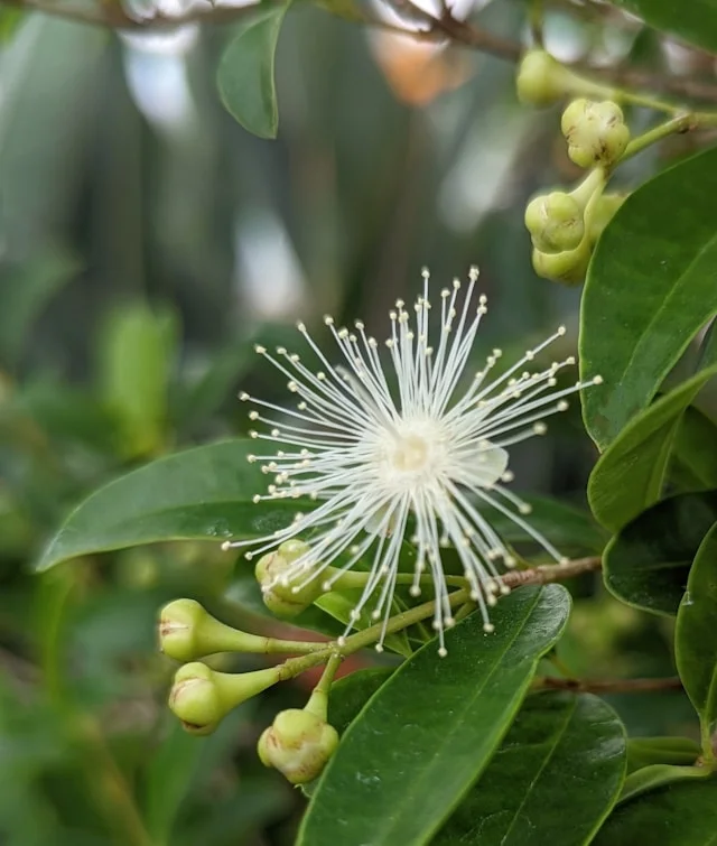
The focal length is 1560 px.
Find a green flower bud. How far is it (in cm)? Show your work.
Location: (204, 633)
Endpoints: (159, 624), (289, 650)
Apparent span = √((289 − 159)² + (650 − 624)²) = 133 px
Real span ≈ 1.0 cm
Distance from the camera = focal length × real span ÷ apparent span = 1560 × 1.0 ÷ 133 = 11.7 cm
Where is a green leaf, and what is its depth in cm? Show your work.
Location: (173, 505)
Endpoints: (45, 550), (264, 481)
Apparent span = √((264 − 45)² + (550 − 481)²) = 230 px
Real span ≈ 2.0 cm
Distance from the camera = focal length × real span ÷ apparent span = 1560 × 2.0 ÷ 230 = 13.6 cm
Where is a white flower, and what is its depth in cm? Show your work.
Location: (406, 453)
Endpoints: (348, 628), (476, 271)
Apparent span = √((476 − 348)² + (628 − 271)²) = 379 px
Real span ≈ 3.1 cm
Distance from the camera = focal length × real span ÷ apparent span = 1560 × 3.1 ÷ 379 = 12.8 cm
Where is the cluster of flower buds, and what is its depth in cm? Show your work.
Location: (586, 148)
Endpoints: (573, 72), (573, 282)
Apparent span = 282 − 72 = 210 px
Real span ≈ 1.6 cm
Distance from the camera = focal length × real span ÷ apparent span = 1560 × 1.6 ÷ 210 = 11.9 cm
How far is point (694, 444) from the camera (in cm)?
13.3
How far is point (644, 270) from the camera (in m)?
0.12
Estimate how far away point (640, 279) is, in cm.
11.8
